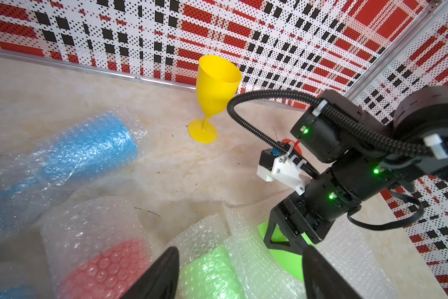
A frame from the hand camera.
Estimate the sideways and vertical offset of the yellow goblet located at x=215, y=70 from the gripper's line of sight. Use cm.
5 centimetres to the left, 7 centimetres up.
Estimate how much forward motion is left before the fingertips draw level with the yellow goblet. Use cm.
34 centimetres.
